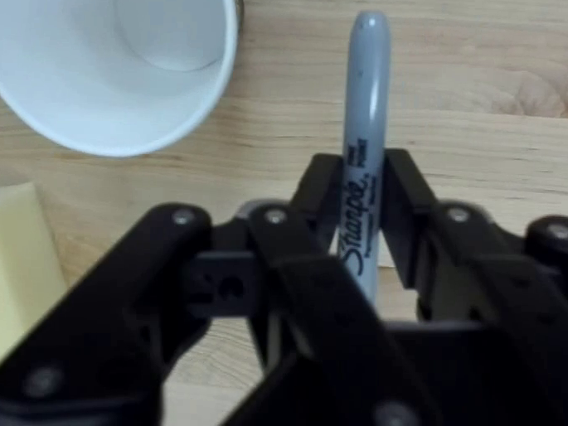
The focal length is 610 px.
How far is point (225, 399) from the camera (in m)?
0.335
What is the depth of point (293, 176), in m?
0.312
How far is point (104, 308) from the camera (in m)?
0.097
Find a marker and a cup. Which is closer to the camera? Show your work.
Marker: at (369, 77), depth ≈ 16.0 cm
Cup: at (60, 29), depth ≈ 24.6 cm
Depths: 16.0 < 24.6
Answer: marker
